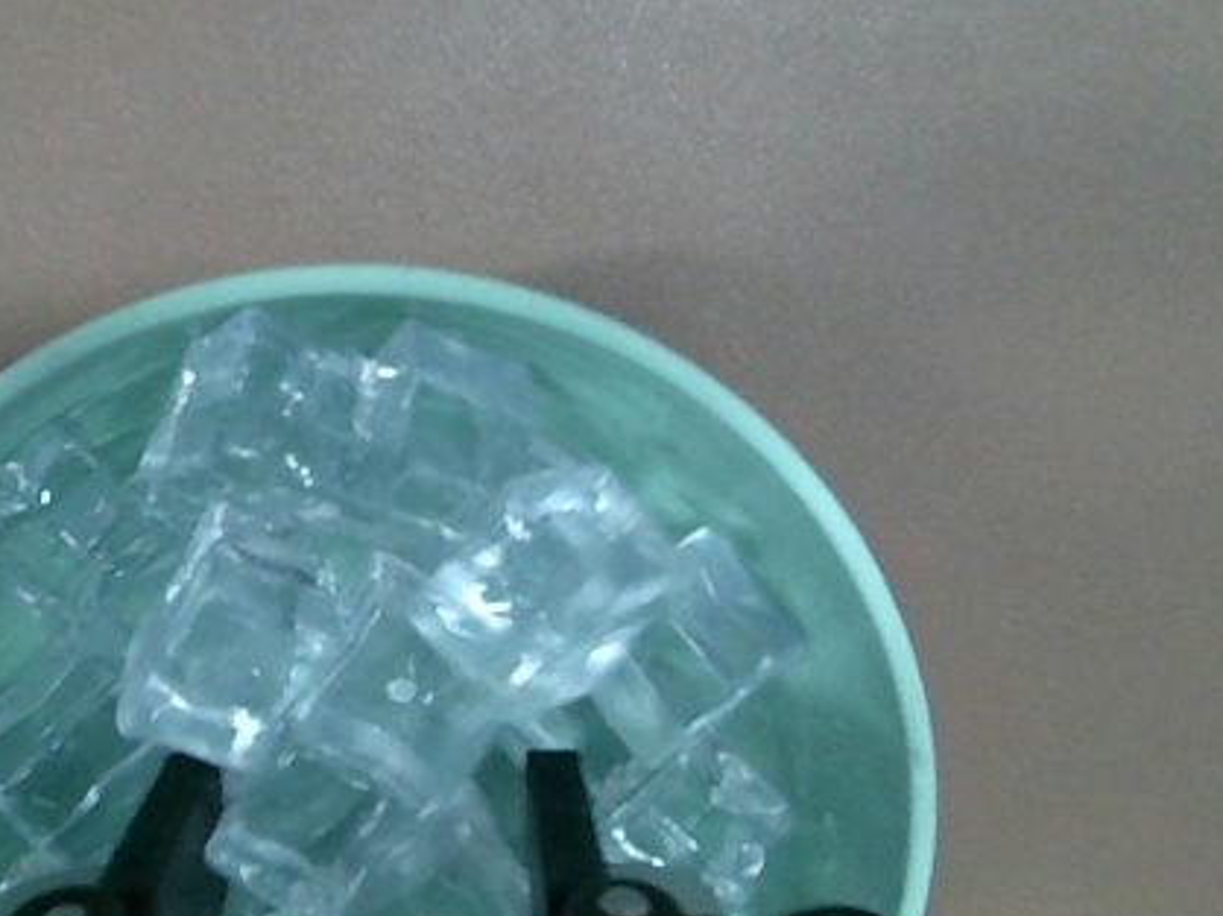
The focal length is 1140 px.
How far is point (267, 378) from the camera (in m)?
0.144
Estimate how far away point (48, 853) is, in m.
0.155
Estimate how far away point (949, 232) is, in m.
0.174
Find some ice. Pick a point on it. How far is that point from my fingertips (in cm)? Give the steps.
Where the fingertips would meet: at (370, 812), depth ≈ 16.4 cm
Ice: at (721, 636), depth ≈ 14.7 cm
Forward = object depth − fingertip depth = 14.7 − 16.4 = -1.7 cm
Right of the fingertips ≈ 4.7 cm
Down from the fingertips ≈ -2.9 cm
Straight-line distance = √(forward² + right² + down²) = √((-1.7)² + 4.7² + (-2.9)²) = 5.8 cm
